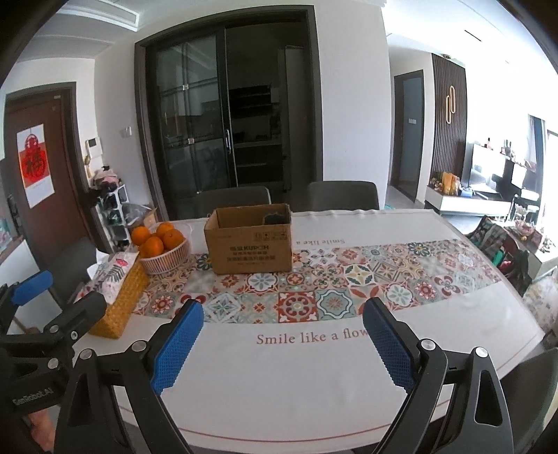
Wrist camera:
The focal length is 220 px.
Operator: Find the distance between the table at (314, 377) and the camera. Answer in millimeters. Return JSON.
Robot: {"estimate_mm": 344}
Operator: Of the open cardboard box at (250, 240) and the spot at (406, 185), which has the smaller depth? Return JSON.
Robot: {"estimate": "open cardboard box at (250, 240)"}
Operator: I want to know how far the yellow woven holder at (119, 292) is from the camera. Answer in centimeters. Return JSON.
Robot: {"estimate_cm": 43.3}
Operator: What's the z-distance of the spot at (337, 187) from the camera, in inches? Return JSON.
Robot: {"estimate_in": 39.1}
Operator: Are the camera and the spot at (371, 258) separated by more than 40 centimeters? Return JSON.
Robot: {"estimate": true}
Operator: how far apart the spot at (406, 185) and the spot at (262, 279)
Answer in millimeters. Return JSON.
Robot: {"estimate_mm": 3677}
